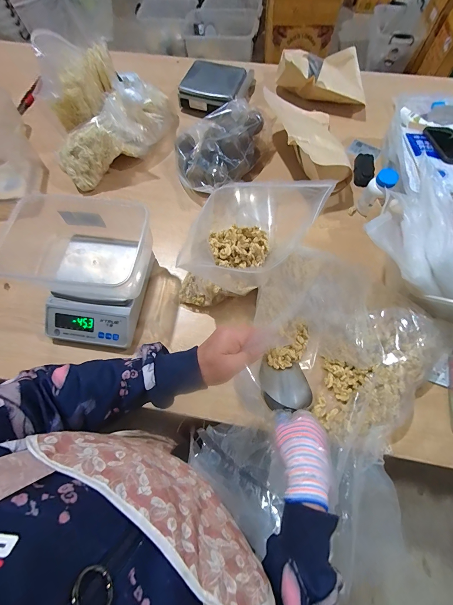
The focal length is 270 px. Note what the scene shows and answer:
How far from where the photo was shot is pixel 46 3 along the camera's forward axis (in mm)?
643

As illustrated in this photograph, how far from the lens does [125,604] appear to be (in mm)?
161

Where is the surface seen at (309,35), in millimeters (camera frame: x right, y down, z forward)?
(531, -1697, 1692)

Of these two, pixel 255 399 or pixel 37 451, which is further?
pixel 255 399

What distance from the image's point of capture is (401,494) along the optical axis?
1.092m

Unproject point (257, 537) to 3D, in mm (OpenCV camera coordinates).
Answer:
(45, 343, 389)

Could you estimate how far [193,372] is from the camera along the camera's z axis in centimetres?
34.8

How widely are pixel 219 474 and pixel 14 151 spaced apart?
1.001m

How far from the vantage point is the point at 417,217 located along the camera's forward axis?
20.12 inches

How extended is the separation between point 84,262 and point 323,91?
0.852m

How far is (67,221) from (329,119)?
2.681ft

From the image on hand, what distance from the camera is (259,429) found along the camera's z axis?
1.669 feet

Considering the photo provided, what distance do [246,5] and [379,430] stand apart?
8.890ft

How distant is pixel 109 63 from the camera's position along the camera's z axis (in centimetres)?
78.8

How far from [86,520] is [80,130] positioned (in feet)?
2.727

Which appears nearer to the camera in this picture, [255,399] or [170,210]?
[255,399]

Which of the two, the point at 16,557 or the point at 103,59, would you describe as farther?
the point at 103,59

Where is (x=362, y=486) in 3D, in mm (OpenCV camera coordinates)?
(203, 274, 396)

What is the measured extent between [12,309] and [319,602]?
30.47 inches

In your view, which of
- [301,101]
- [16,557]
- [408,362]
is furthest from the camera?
[301,101]

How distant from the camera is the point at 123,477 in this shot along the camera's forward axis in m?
0.226

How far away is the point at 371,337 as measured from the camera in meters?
0.545

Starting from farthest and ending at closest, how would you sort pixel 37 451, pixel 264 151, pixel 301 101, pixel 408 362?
pixel 301 101, pixel 264 151, pixel 408 362, pixel 37 451
